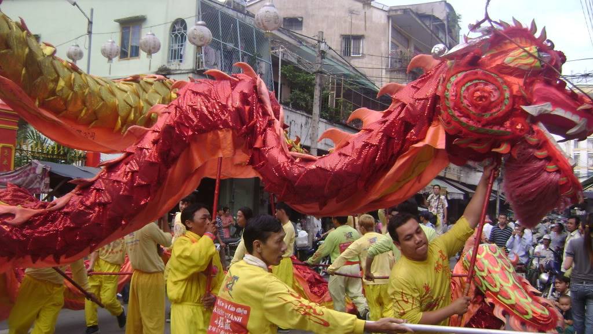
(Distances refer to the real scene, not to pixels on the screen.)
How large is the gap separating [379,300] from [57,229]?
3.39 metres

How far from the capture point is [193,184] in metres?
4.22

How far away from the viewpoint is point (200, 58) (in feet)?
46.4

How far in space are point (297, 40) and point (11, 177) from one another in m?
11.5

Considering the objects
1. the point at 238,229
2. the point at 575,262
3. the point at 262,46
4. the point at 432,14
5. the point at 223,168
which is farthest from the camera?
the point at 432,14

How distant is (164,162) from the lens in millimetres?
3799

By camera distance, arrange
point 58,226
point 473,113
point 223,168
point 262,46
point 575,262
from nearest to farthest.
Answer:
point 473,113 → point 58,226 → point 223,168 → point 575,262 → point 262,46

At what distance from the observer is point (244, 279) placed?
9.11ft

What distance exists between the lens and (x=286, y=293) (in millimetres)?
2707

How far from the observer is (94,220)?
3.73 m

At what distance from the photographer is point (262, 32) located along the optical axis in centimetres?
1627

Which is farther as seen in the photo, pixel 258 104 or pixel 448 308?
pixel 258 104

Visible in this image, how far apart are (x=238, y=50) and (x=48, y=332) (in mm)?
10856

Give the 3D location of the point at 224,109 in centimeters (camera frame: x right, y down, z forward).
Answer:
(-47, -37, 374)

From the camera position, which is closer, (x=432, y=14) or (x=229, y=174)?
(x=229, y=174)

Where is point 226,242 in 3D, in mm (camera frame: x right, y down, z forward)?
(-1151, 1237, 9484)

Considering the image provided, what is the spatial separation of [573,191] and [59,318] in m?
6.67

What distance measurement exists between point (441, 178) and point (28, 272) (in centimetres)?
2188

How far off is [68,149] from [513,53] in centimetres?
1026

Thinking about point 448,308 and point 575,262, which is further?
point 575,262

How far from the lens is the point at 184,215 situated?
454 centimetres

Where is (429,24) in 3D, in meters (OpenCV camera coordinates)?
(5.46, -5.84, 23.62)

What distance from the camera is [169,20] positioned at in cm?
1486
